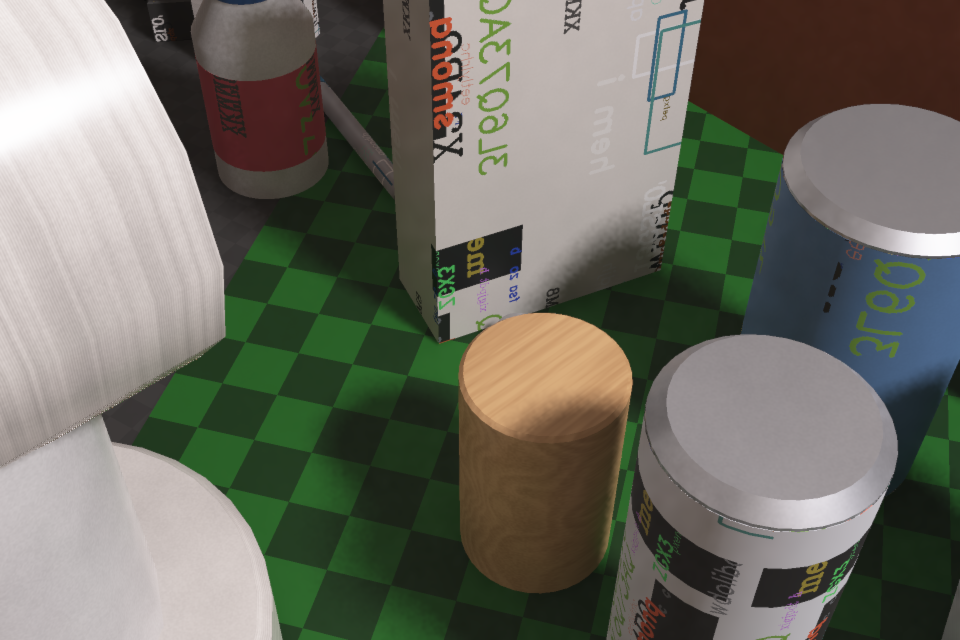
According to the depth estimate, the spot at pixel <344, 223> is forty-nine centimetres from the camera.
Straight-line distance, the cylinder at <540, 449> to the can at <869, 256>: ten centimetres.
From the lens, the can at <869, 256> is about thirty-one centimetres away.
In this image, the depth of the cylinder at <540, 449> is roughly thirty-one centimetres.
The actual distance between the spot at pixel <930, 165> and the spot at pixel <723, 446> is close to thirteen centimetres.
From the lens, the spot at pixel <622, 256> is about forty-five centimetres away.
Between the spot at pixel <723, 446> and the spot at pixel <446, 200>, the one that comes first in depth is the spot at pixel <723, 446>.
